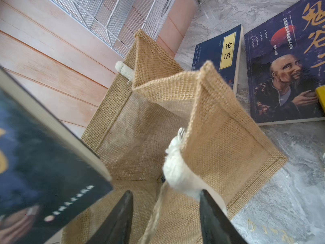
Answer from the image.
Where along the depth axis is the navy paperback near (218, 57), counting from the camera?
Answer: I'd estimate 351 millimetres.
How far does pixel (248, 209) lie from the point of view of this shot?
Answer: 230 millimetres, roughly.
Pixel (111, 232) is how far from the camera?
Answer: Close to 63 millimetres.
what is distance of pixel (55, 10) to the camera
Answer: It's about 323 millimetres away.
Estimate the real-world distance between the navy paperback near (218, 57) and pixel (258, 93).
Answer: Estimated: 147 millimetres.
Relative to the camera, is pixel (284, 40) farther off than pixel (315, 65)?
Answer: yep
